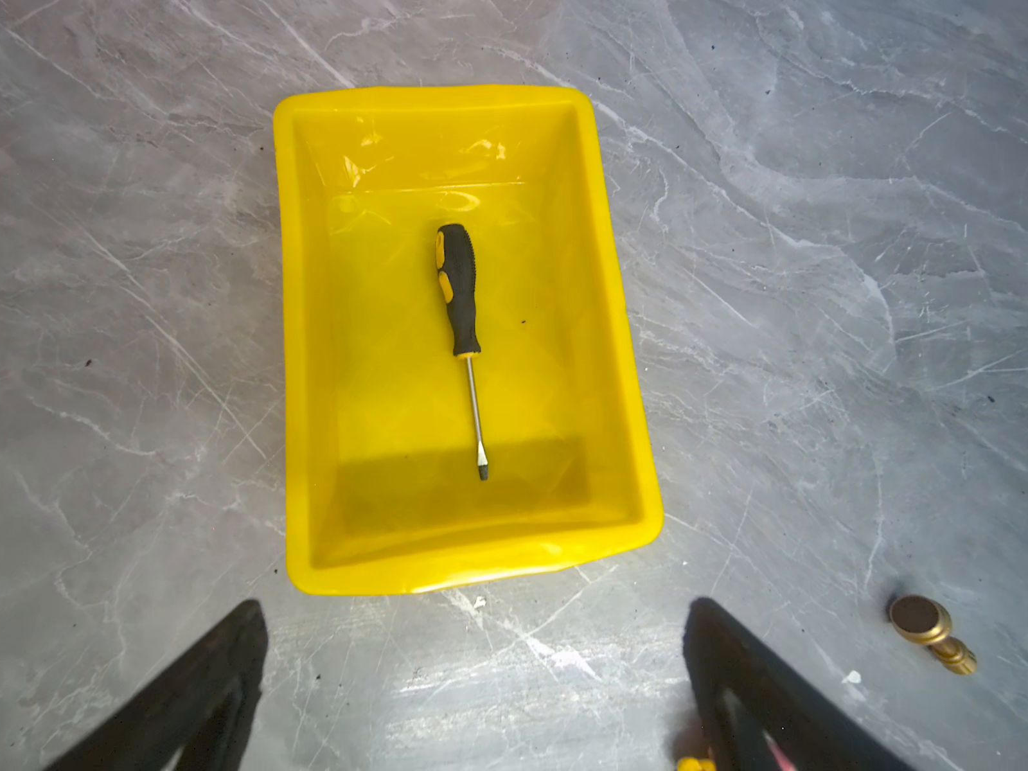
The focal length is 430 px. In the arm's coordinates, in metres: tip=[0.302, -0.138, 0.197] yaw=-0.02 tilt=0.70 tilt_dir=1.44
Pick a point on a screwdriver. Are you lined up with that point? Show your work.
Screwdriver: pixel (459, 294)
Where the gripper would land if it went straight down: (455, 553)
Gap right in the picture ≈ 0.003 m
Gap up in the picture ≈ 0.142 m
Picture right, in the arm's axes = (cos(yaw), sin(yaw)) = (cos(-0.02), sin(-0.02)) = (1.000, -0.020)
Picture up, in the arm's axes = (-sin(yaw), cos(yaw)) = (0.020, 1.000)
Move = gap right × picture right + gap up × picture up = 0.003 × (1.000, -0.020) + 0.142 × (0.020, 1.000) = (0.006, 0.142) m
Goal = tip + move = (0.302, -0.138) + (0.006, 0.142) = (0.308, 0.004) m
Distance to move = √(0.006² + 0.142²) = 0.142 m
Lined up (within 0.02 m)? 0.142 ≥ 0.02, so no
